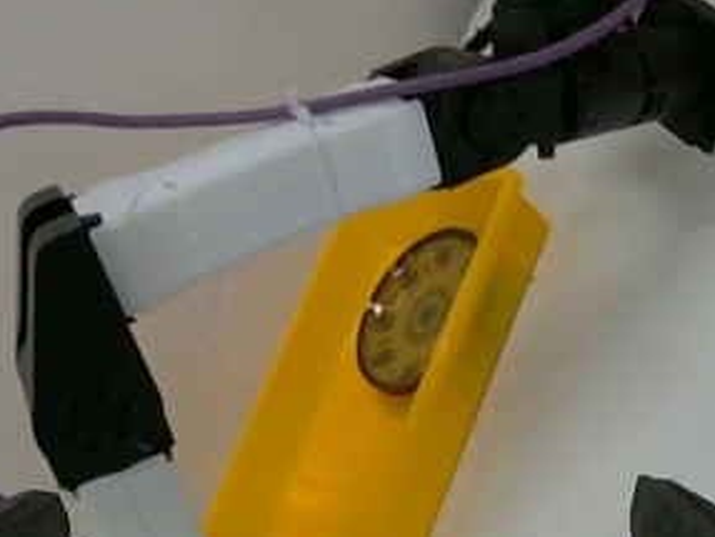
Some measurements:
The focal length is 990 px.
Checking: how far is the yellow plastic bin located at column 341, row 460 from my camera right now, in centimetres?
85.1

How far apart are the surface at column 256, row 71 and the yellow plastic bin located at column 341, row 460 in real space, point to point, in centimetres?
39.7

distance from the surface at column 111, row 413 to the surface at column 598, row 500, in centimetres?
31.5

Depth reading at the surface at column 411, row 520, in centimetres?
70.6

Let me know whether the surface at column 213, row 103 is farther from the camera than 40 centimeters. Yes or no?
yes

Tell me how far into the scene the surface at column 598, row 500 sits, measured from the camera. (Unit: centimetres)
61.1

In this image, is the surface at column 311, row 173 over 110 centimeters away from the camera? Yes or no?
no

